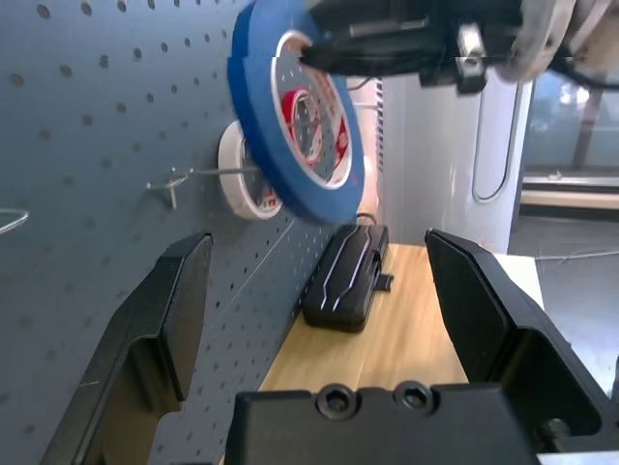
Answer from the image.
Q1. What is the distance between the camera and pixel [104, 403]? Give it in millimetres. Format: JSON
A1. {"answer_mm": 65}

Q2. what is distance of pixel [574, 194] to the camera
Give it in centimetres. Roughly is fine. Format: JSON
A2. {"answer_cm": 269}

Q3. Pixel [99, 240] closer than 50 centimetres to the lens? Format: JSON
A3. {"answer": true}

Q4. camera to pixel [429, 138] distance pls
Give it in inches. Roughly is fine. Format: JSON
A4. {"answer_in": 33}

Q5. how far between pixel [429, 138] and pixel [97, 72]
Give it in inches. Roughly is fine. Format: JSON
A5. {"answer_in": 30}

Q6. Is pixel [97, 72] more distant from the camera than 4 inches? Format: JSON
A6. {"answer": true}

